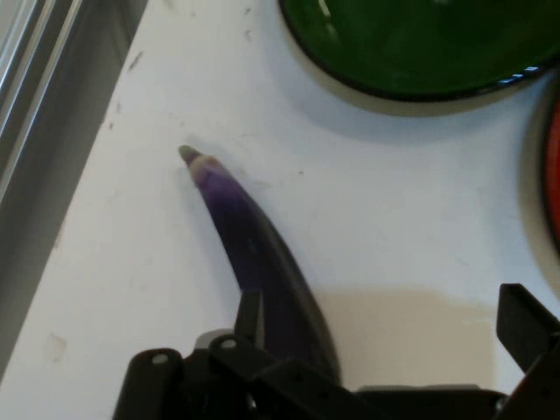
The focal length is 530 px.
nearer to lens (the spot at (334, 357) / the spot at (238, 22)) = The spot at (334, 357)
